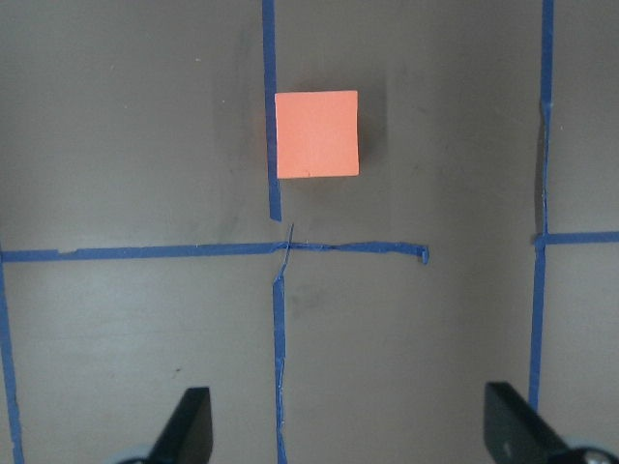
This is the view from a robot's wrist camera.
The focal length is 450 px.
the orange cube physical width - 6 centimetres
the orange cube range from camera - 32 centimetres
